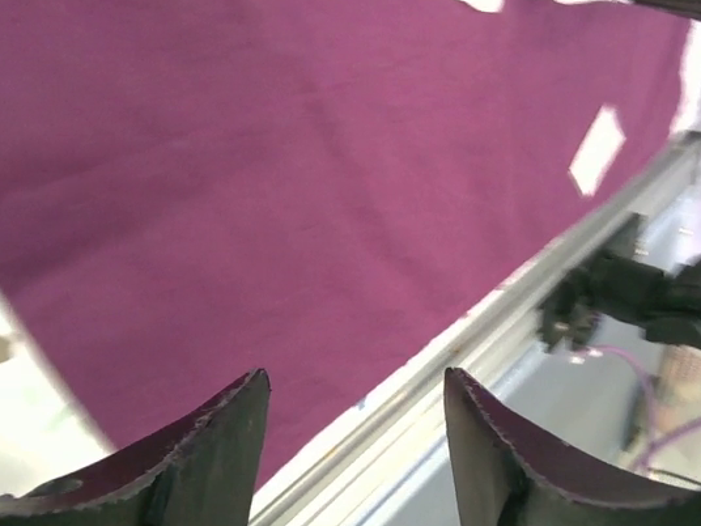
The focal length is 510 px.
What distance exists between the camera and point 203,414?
4.20 inches

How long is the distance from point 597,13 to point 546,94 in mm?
80

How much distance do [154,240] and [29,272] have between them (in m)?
0.044

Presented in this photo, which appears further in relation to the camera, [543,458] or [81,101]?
[81,101]

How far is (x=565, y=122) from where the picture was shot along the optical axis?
1.301 feet

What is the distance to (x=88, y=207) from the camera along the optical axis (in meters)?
0.190

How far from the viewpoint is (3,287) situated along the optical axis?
18.1 cm

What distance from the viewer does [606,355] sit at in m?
0.663

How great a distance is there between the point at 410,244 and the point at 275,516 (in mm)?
192

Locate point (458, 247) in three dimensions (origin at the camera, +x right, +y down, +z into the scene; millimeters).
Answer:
(75, -10, 351)

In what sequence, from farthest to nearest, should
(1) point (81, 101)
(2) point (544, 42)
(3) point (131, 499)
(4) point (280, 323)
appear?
1. (2) point (544, 42)
2. (4) point (280, 323)
3. (1) point (81, 101)
4. (3) point (131, 499)

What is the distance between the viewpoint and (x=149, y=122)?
0.642ft

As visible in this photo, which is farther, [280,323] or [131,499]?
[280,323]

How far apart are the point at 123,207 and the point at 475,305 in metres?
0.269

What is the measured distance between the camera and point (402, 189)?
0.973ft

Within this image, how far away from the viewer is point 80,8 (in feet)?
0.563

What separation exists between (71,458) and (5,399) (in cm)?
4.0

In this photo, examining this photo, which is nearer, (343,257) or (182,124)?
(182,124)

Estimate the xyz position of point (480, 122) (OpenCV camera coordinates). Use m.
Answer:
(0.084, -0.090, 0.326)

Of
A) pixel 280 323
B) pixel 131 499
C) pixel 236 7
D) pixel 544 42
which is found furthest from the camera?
pixel 544 42

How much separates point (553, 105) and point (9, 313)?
36.1cm

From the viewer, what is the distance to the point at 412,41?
0.267 metres

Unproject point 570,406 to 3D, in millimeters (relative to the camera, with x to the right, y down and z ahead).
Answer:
(284, 184, 629)
